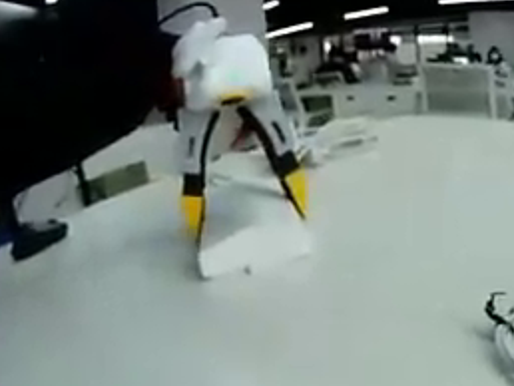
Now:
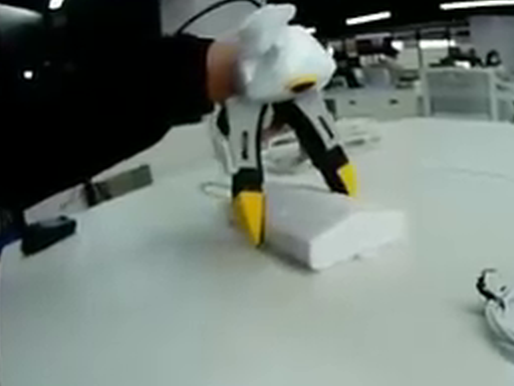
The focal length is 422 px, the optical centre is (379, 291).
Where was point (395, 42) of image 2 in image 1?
[393, 37]
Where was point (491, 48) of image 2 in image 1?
[490, 44]
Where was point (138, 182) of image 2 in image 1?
[133, 180]
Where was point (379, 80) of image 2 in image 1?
[377, 76]
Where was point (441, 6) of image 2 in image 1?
[439, 2]
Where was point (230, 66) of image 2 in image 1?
moved
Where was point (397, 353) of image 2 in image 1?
[399, 382]
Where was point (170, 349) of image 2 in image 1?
[157, 372]
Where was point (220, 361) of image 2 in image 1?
out of view
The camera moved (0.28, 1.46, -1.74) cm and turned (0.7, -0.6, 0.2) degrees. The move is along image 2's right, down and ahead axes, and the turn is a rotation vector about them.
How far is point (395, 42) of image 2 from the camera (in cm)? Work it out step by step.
Match in image 1: (393, 37)
Lens distortion: too large to triangulate
Estimated depth ~ 498.7 cm
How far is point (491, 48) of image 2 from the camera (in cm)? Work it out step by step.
Match in image 1: (490, 44)
Lens distortion: too large to triangulate
Estimated depth ~ 460.1 cm
